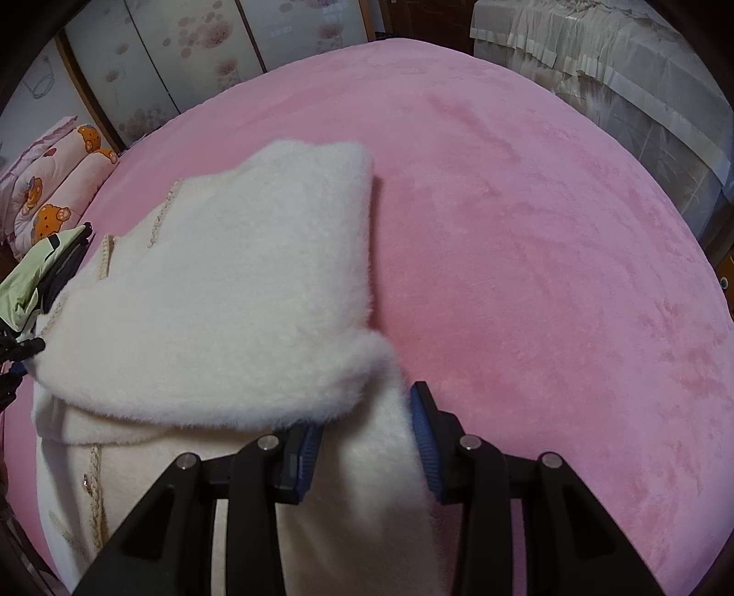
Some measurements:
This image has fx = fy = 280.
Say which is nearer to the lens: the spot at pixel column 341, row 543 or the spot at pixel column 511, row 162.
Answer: the spot at pixel column 341, row 543
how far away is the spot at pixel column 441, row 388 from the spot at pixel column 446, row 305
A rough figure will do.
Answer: 4 cm
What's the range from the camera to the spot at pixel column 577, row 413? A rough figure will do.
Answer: 10 cm
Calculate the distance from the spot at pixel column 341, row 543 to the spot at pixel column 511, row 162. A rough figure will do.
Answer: 28 cm
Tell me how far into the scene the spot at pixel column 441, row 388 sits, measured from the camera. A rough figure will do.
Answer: 13 cm
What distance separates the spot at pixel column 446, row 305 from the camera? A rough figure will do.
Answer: 15 cm
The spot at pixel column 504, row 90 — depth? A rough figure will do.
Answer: 28 cm
